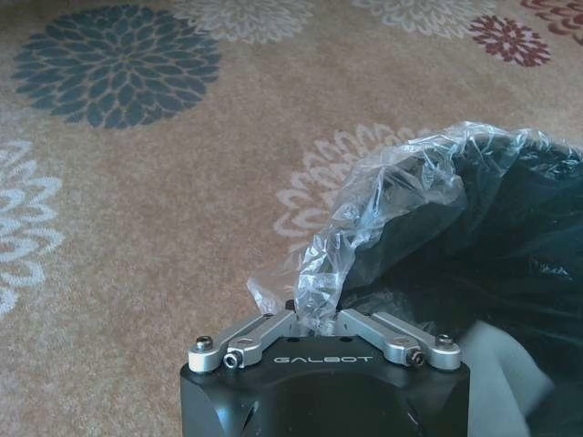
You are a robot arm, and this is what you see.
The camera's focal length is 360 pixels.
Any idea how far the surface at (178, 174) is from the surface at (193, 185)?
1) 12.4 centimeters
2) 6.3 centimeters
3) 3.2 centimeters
3
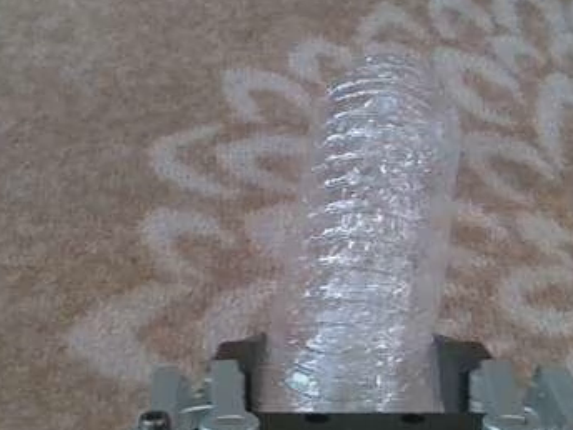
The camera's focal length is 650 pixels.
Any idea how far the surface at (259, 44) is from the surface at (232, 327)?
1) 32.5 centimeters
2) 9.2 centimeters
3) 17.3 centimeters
3
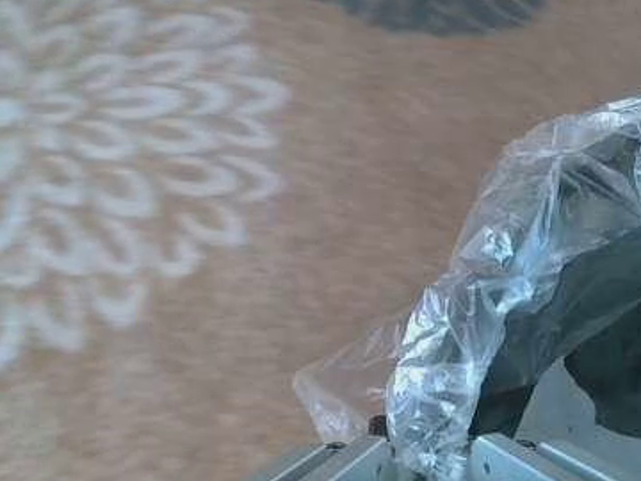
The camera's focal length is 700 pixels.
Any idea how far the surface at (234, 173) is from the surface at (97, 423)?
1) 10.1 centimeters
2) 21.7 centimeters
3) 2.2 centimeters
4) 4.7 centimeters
2
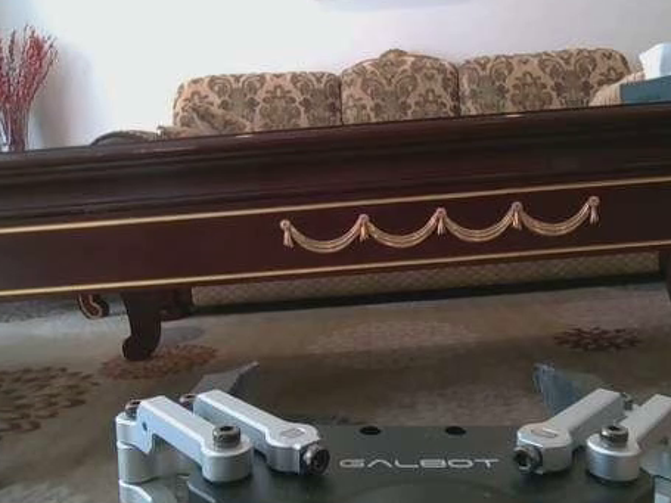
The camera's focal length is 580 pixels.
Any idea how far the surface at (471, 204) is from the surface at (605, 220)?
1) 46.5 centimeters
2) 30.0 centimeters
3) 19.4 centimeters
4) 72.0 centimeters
3
